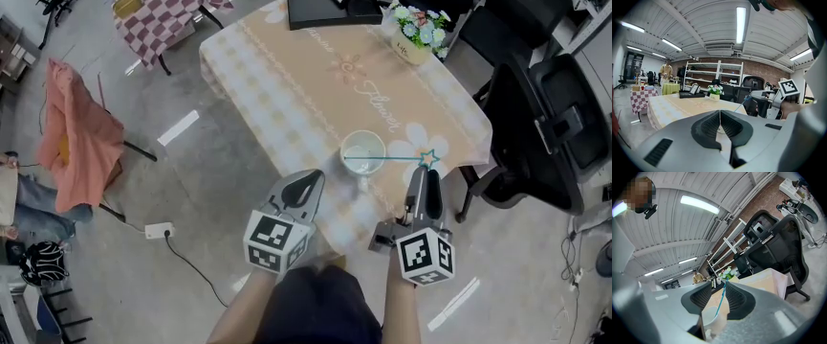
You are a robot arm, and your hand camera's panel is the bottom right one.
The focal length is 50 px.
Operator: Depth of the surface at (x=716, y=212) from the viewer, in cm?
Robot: 133.2 centimeters
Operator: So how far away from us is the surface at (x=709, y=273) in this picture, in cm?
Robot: 414.2 centimeters
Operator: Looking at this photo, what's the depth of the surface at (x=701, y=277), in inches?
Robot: 94.9 inches
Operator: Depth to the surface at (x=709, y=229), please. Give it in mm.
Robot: 2329 millimeters
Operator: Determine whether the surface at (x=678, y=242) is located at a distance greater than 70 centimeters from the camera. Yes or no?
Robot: yes
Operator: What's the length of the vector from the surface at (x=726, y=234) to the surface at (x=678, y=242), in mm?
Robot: 2385 millimeters
